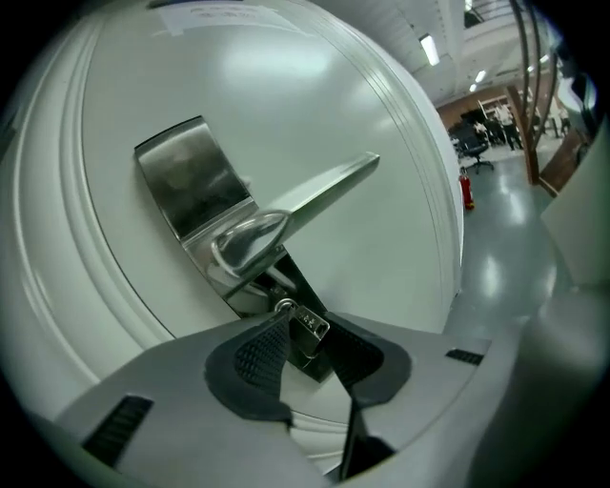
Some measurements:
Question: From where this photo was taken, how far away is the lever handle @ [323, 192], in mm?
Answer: It's about 76 millimetres away.

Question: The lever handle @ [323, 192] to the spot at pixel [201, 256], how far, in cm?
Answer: approx 9.6 centimetres

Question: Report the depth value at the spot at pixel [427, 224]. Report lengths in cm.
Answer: Estimated at 34.5 centimetres.

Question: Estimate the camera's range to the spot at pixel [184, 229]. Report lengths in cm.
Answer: Estimated at 8.7 centimetres.

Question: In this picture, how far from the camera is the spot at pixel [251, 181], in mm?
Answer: Roughly 124 millimetres from the viewpoint.

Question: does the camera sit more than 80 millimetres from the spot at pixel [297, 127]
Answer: Yes.

